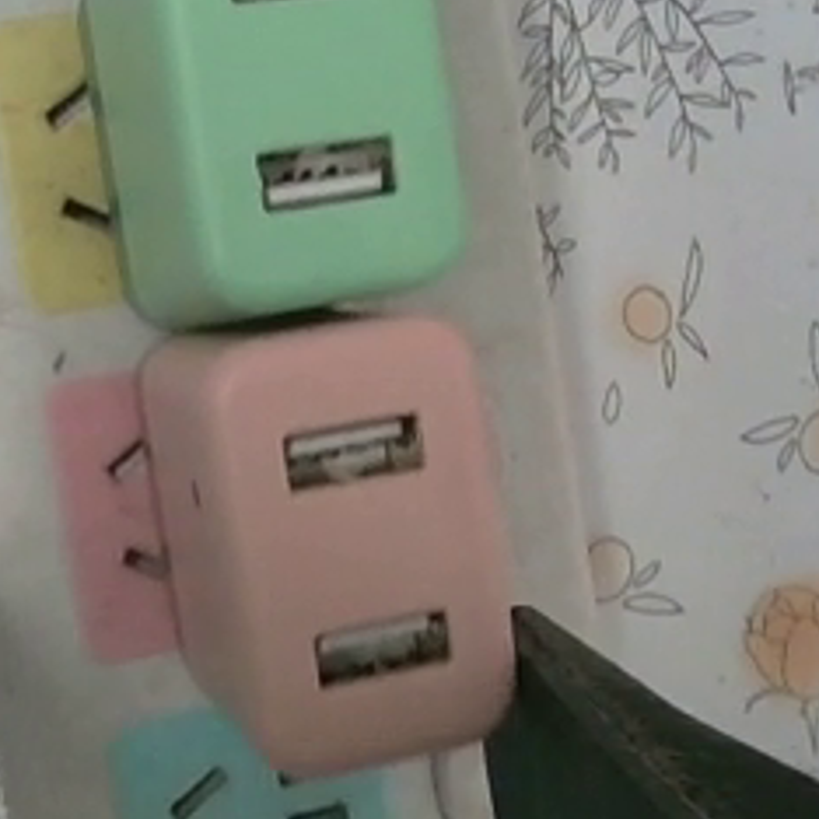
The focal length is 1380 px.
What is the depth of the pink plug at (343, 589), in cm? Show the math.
Real size ≈ 4.0 cm
Edge pixels: (298, 327), (374, 765)
Size in the image = √((374 − 298)² + (765 − 327)²) = 445 px
Distance = focal length × real size ÷ size in the image = 1380 × 4.0 ÷ 445 = 12.4 cm
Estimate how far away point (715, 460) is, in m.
0.214
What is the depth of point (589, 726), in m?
0.107
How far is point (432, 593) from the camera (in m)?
0.123
